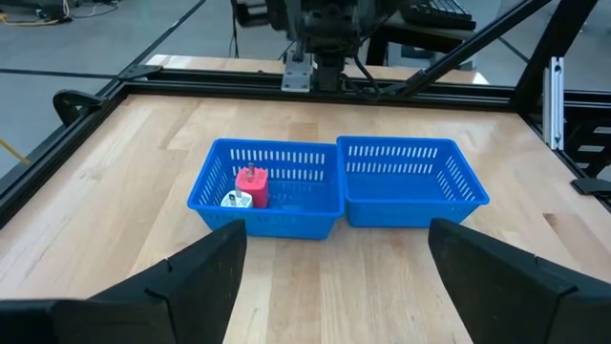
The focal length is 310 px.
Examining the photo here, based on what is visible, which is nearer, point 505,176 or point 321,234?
point 321,234

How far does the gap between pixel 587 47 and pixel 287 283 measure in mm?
4276

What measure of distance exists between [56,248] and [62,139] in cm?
18.3

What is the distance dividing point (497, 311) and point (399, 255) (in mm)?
265

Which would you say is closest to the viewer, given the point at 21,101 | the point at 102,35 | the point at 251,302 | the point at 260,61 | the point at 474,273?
the point at 474,273

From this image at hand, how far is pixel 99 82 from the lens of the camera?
2.288m

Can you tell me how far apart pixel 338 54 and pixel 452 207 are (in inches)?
12.92

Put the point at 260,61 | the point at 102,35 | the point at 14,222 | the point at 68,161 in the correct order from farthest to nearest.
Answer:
the point at 102,35
the point at 260,61
the point at 68,161
the point at 14,222

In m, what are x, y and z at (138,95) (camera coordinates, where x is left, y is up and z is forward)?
(0.304, 0.144, 0.552)

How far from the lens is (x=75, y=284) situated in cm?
28.9

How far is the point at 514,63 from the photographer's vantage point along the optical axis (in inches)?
111.96

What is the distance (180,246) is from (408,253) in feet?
0.794

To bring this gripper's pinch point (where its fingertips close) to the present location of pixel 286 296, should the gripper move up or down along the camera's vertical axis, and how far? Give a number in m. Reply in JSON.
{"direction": "down", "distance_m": 0.095}

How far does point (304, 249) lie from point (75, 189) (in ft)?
0.957

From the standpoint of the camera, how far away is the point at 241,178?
1.134 feet

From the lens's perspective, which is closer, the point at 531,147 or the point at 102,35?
the point at 531,147

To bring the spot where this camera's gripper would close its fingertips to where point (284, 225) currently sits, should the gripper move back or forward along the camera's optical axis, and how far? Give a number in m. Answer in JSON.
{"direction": "forward", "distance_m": 0.202}

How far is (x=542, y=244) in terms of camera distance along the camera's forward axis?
0.348 m

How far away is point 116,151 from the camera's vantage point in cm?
43.4

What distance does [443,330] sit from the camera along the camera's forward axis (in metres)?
0.273

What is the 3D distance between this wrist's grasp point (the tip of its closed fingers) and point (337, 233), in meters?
0.242

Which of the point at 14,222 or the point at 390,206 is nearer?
the point at 390,206

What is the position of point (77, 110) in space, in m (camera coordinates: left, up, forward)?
(0.375, 0.106, 0.498)

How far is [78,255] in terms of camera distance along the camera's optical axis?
311 mm

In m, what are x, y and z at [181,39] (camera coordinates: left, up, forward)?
(1.213, 1.302, 2.953)

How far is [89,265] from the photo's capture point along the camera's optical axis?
0.304 metres

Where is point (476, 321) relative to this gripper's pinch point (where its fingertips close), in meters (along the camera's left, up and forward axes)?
(-0.035, -0.020, -0.028)
